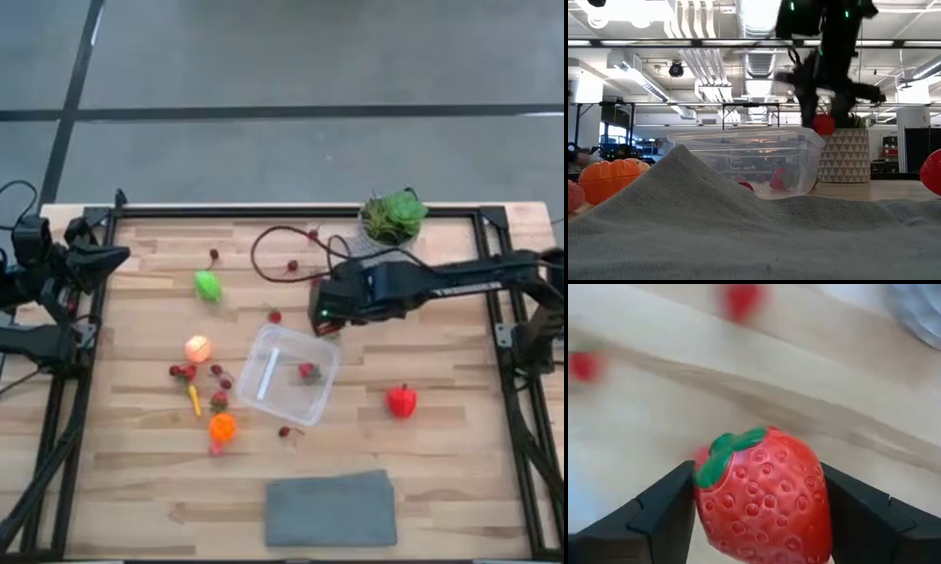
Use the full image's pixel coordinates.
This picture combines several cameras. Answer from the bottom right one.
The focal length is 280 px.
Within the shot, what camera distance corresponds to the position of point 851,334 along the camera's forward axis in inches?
8.42

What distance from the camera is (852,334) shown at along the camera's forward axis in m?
0.214

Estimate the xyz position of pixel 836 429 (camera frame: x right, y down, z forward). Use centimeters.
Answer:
(5.9, 0.4, 20.9)

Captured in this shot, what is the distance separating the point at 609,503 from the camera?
0.198m

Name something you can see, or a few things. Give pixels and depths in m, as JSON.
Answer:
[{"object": "red strawberry", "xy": [763, 499], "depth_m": 0.077}, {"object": "table", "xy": [631, 418], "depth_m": 0.203}]

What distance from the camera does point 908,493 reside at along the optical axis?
20.9 cm

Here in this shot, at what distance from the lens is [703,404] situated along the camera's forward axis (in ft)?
0.675

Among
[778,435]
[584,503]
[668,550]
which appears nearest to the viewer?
[668,550]

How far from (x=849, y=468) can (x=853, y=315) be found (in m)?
0.112

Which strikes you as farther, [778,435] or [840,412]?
[840,412]

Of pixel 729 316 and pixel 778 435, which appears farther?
pixel 729 316

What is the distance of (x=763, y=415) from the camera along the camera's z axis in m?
0.207

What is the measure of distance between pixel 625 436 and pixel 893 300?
21.8 cm

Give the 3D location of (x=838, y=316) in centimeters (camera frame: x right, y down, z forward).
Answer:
(6.2, -7.9, 21.4)

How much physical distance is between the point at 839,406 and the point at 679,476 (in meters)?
0.152

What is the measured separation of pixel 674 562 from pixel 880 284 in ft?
0.757

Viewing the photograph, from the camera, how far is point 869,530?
0.239ft

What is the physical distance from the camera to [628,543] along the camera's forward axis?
0.045 m
